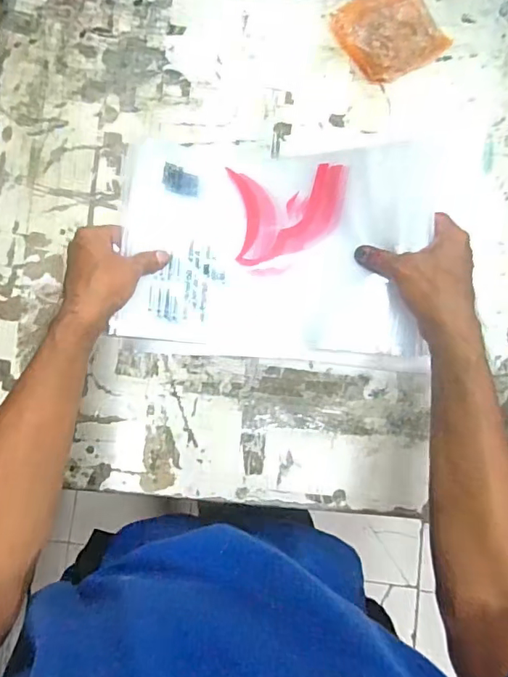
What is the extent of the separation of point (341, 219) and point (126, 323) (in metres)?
0.24

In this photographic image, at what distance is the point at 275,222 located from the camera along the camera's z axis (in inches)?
22.05

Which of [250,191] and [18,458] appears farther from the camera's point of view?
[250,191]

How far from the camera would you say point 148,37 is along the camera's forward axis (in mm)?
631

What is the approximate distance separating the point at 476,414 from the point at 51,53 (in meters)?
0.61

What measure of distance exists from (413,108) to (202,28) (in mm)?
270

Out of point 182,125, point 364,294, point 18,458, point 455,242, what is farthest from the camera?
point 182,125

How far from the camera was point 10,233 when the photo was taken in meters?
0.58

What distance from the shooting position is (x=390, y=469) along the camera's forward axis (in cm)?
59.2

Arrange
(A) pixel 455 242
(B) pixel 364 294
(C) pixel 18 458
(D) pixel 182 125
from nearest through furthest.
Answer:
(C) pixel 18 458 → (A) pixel 455 242 → (B) pixel 364 294 → (D) pixel 182 125

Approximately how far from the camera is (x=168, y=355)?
0.58 meters

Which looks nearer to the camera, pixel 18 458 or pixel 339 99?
pixel 18 458

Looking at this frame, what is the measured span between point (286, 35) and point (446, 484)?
21.19 inches

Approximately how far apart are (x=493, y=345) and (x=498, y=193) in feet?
0.59

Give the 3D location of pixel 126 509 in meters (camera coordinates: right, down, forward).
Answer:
(-0.327, 0.438, 1.274)

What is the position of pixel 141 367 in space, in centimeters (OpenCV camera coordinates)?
(-12.8, 3.4, 57.3)

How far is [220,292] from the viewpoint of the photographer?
1.838 feet

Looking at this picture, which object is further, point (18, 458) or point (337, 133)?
point (337, 133)

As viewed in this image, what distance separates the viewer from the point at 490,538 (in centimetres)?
40.2

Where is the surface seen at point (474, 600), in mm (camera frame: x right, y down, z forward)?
(164, 198, 398)

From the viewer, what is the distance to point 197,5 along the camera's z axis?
0.65 metres

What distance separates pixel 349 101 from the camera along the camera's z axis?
0.65 m

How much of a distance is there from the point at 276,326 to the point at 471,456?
0.23 m
